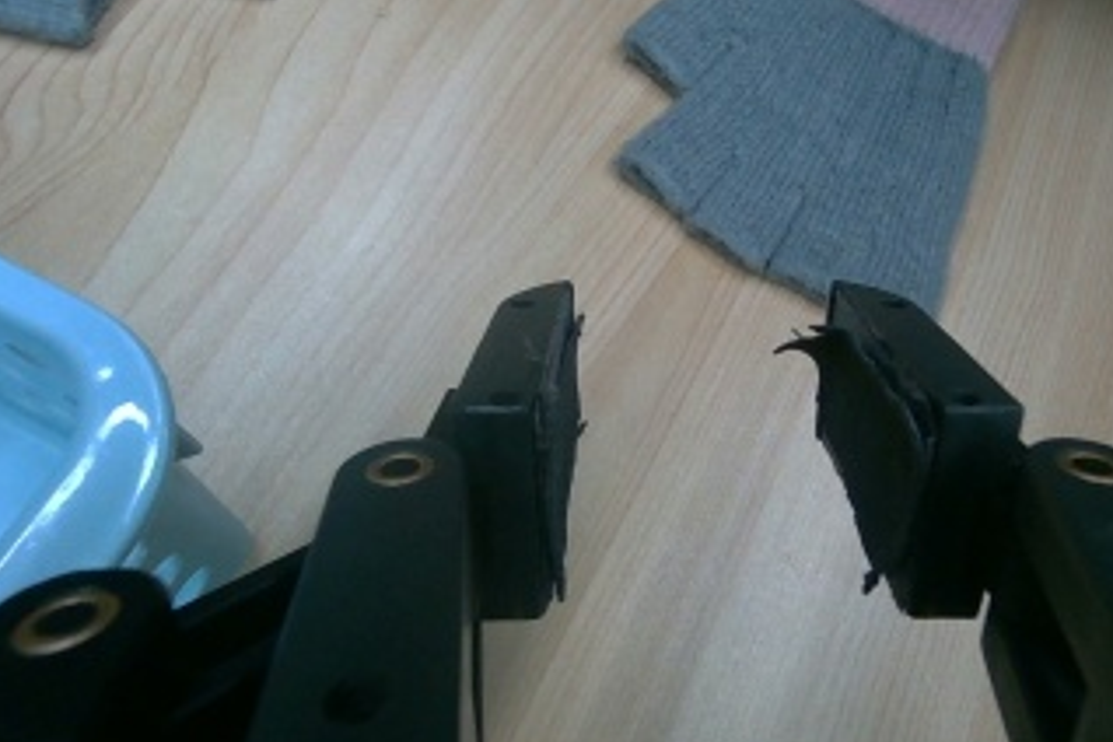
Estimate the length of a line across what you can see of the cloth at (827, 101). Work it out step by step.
Actual span: about 10.8 cm
Opposite edges: (627, 51), (976, 139)
Span in pixels = sqrt((976 - 627)^2 + (139 - 51)^2) = 360 px
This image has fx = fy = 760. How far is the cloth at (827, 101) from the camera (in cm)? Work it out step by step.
Depth = focal length * actual span / span in pixels = 760 * 10.8 / 360 = 22.8 cm
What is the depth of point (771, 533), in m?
0.175
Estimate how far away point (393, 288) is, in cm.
18.0
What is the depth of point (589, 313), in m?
0.188
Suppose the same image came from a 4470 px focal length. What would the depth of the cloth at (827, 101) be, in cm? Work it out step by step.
Depth = focal length * actual span / span in pixels = 4470 * 10.8 / 360 = 134.1 cm
